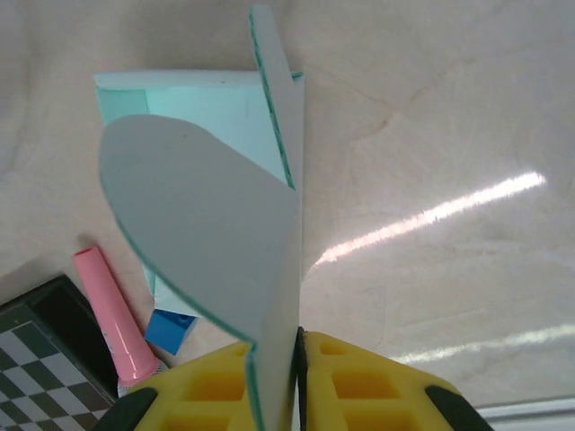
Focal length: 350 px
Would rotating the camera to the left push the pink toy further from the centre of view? No
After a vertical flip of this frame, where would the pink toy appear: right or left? Left
